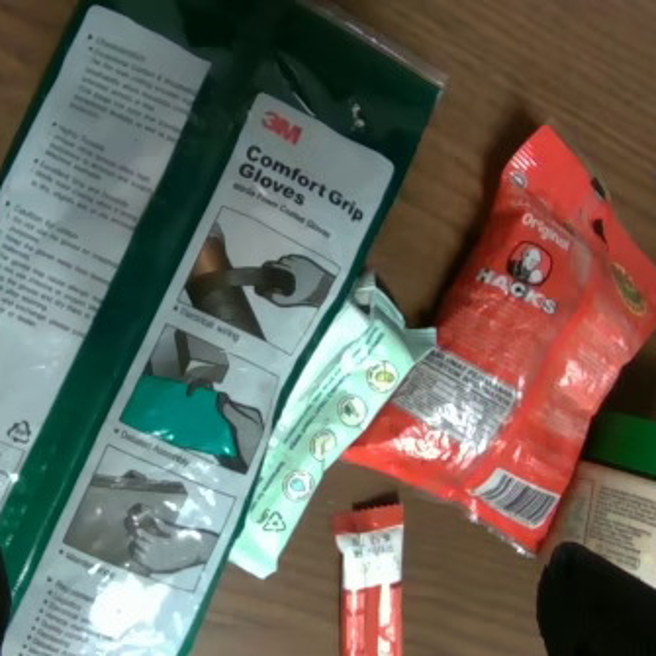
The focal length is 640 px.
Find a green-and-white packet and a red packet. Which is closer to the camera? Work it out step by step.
Green-and-white packet: at (367, 353), depth: about 25.5 cm
Red packet: at (371, 527), depth: about 28.4 cm
Comparison: 25.5 < 28.4
Answer: green-and-white packet
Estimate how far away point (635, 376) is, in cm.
33.0
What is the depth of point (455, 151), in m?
0.29
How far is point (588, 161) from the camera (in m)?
0.31
